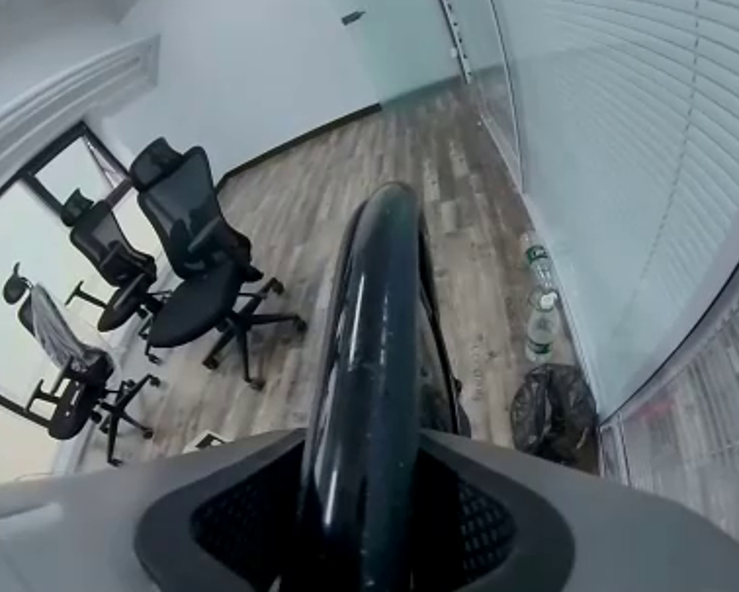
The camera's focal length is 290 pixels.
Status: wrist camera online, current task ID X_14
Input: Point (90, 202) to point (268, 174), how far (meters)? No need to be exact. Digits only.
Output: 2.0
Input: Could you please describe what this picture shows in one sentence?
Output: A wide-angle view of a room with a wood-look floor, pale walls and some furniture, with a glossy dark curved part of the device in the foreground.
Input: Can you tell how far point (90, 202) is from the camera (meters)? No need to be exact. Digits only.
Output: 1.5
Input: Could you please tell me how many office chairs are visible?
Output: Three office chairs
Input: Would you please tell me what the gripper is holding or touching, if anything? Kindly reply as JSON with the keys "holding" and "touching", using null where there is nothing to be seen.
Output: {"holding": null, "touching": null}
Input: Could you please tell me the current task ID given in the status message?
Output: X_14
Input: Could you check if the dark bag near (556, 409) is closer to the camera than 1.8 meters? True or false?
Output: true
